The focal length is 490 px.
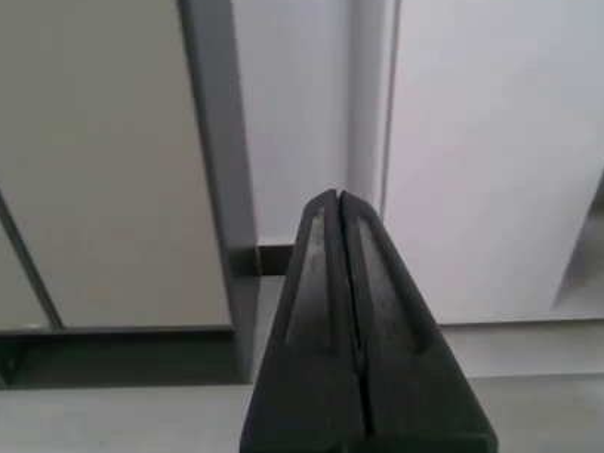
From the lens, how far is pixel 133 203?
614 millimetres

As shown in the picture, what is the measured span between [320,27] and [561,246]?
0.50 metres

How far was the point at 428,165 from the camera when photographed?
1.944ft

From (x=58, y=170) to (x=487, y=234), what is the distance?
1.840ft

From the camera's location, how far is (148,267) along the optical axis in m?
0.68

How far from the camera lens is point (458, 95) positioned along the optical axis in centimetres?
54.1

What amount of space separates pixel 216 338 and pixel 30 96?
0.51 meters

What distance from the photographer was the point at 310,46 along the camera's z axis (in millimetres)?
813

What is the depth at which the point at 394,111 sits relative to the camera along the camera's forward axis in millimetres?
549

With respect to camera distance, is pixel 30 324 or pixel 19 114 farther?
pixel 30 324

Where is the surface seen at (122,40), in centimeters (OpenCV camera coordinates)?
(-18.5, -19.1, 49.3)

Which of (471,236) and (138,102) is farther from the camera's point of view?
(471,236)

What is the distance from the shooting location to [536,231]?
66.0 centimetres

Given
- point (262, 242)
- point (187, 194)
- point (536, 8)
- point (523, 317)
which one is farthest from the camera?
point (262, 242)

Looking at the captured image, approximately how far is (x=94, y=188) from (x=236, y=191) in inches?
8.32

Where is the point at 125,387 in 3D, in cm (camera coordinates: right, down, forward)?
(-31.5, 28.5, 85.0)

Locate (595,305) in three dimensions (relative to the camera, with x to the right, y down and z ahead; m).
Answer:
(0.477, 0.129, 0.784)

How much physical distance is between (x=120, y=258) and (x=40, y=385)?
14.22 inches

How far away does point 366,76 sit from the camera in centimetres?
62.8

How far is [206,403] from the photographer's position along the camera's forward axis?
0.83m

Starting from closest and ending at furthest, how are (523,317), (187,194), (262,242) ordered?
(187,194) → (523,317) → (262,242)

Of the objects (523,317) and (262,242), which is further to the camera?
(262,242)

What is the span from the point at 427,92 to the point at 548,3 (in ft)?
0.47
